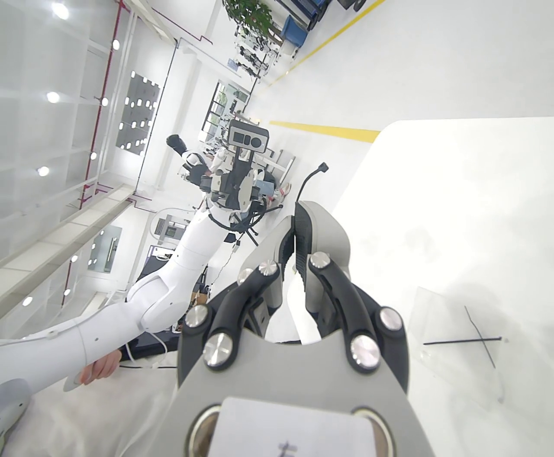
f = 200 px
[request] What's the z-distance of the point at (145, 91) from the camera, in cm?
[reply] 641.7 centimetres
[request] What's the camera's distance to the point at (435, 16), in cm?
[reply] 143.6 centimetres
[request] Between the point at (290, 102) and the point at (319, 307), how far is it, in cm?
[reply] 438.6 centimetres
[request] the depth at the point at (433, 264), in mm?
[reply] 302 millimetres
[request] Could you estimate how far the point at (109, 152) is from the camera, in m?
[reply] 6.637 metres
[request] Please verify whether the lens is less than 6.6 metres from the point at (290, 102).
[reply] yes
